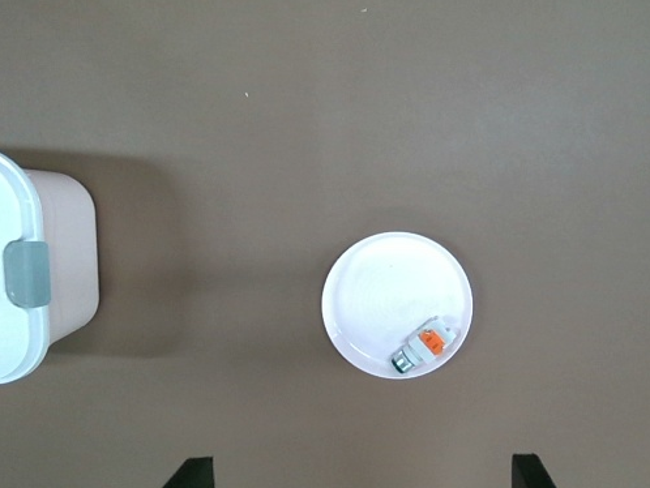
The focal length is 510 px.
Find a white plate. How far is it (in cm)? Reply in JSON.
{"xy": [396, 279], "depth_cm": 62.3}
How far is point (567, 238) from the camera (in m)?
0.614
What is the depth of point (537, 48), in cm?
57.8
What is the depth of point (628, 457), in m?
0.662
